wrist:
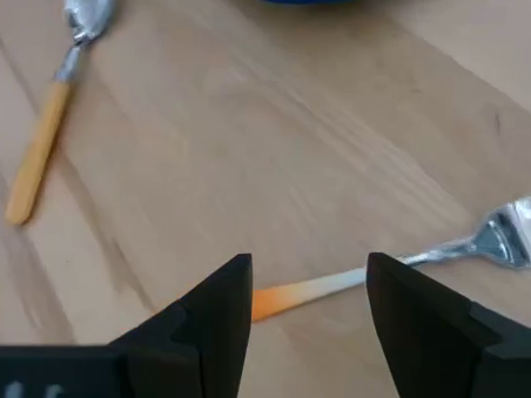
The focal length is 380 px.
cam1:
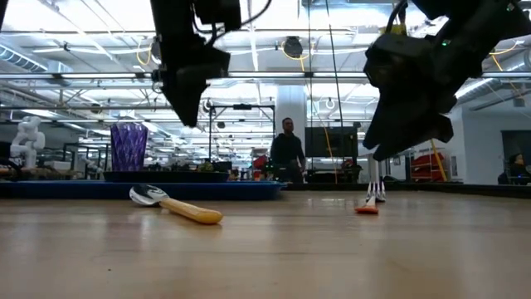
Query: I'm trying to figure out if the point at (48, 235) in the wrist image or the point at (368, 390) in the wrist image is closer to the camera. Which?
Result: the point at (368, 390) in the wrist image
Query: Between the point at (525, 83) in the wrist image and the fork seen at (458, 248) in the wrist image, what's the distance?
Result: around 7.9 centimeters
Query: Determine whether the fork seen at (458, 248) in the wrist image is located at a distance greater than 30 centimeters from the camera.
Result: no
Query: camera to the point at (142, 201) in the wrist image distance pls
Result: around 21.6 centimeters
